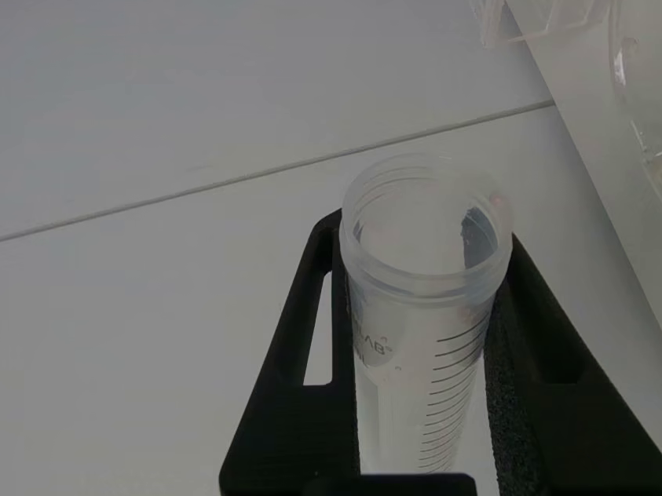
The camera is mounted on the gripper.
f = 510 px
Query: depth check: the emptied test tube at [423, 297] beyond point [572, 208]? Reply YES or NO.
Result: NO
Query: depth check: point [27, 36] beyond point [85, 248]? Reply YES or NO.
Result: YES
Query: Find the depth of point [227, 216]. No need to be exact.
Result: approximately 42 cm
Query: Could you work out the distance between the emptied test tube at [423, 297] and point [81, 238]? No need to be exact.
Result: approximately 42 cm
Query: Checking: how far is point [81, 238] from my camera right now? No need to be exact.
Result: approximately 44 cm
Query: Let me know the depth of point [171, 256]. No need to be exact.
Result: approximately 42 cm
